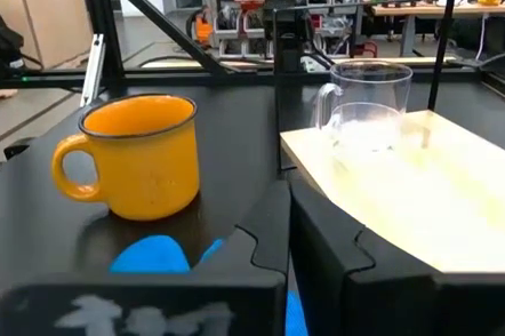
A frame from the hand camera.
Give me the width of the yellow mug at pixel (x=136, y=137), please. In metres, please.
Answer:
Looks like 0.129m.
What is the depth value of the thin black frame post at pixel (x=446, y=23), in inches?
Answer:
That's 16.3in.
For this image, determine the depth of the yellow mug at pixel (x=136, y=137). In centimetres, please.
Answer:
That's 31.0cm.
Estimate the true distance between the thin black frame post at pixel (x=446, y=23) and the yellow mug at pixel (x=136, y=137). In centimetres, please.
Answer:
They're about 35.5cm apart.
